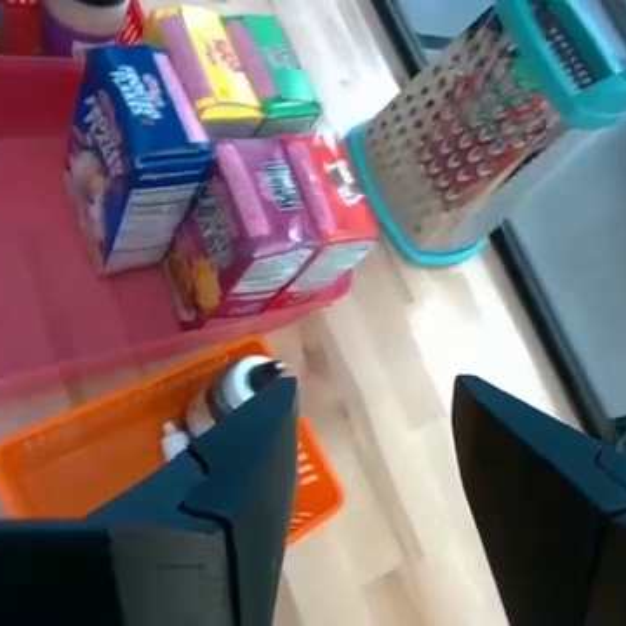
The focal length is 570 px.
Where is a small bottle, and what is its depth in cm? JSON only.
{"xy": [87, 28], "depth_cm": 33.9}
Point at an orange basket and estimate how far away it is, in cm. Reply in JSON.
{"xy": [65, 466], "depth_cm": 31.1}
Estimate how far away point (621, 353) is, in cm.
201.7
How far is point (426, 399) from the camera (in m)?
0.45
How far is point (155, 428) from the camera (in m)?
0.34
